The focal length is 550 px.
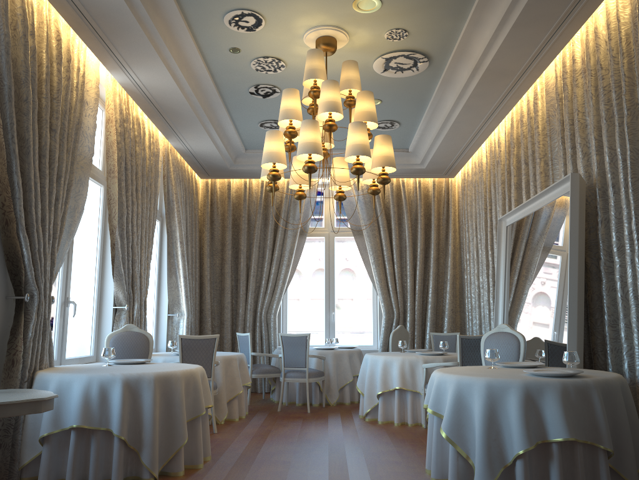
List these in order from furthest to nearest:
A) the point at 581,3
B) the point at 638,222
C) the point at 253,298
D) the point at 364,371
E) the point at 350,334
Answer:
the point at 350,334, the point at 253,298, the point at 364,371, the point at 581,3, the point at 638,222

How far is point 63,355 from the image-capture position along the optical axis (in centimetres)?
600

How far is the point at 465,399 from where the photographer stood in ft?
13.6

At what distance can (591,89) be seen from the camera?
537 centimetres

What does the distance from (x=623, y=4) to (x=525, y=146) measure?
2456 millimetres

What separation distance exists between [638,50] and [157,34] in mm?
4454

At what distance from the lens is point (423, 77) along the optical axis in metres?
7.03

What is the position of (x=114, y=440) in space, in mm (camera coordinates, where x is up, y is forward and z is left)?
(-1551, 4291, 1590)

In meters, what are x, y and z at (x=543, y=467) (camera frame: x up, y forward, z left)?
(-1.58, 3.85, -1.56)

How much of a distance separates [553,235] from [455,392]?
2.37 m

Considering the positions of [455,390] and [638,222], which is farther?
[638,222]

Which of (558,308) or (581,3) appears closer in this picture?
(581,3)

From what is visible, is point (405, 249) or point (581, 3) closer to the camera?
point (581, 3)

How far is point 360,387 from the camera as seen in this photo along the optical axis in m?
7.47

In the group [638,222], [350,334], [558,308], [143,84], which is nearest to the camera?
[638,222]

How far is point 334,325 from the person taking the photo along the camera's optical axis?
1079 cm

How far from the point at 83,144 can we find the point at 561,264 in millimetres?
5099

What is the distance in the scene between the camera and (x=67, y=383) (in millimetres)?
4348

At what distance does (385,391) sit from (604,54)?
14.6 ft

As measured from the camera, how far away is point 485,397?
3.98 meters

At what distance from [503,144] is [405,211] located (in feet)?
9.25

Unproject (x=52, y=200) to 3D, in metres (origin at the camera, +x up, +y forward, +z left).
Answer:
(0.36, 5.04, 2.43)

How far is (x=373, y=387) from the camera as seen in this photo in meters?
7.20
